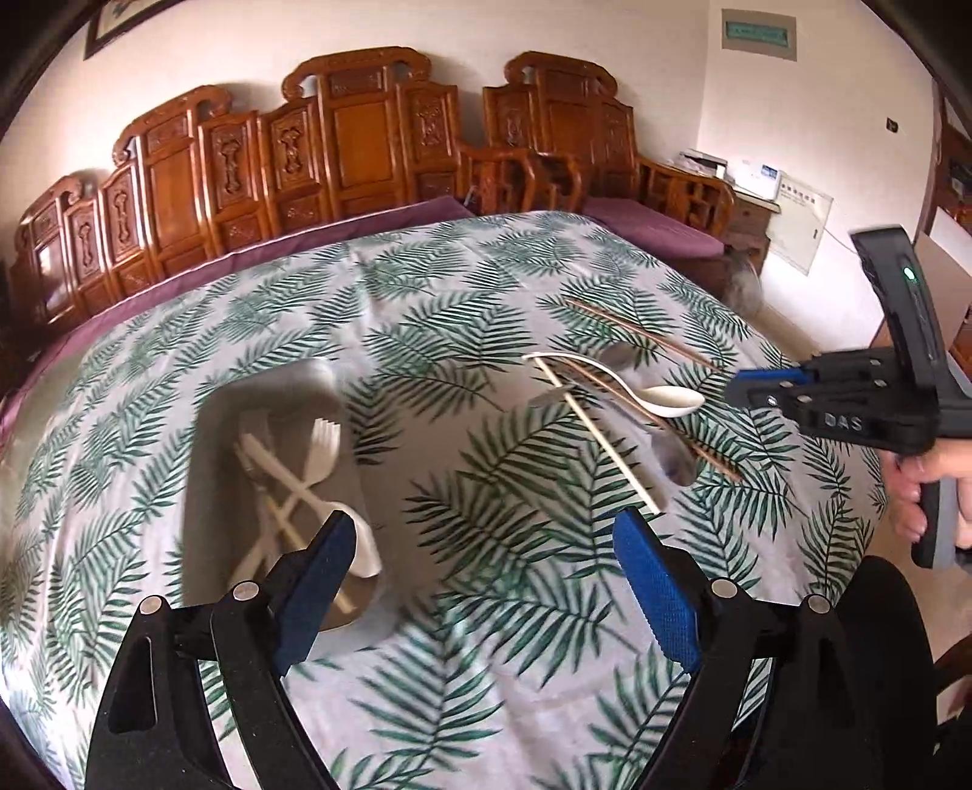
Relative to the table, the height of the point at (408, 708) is 0cm.
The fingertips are 11cm off the table.
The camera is 22cm above the table.
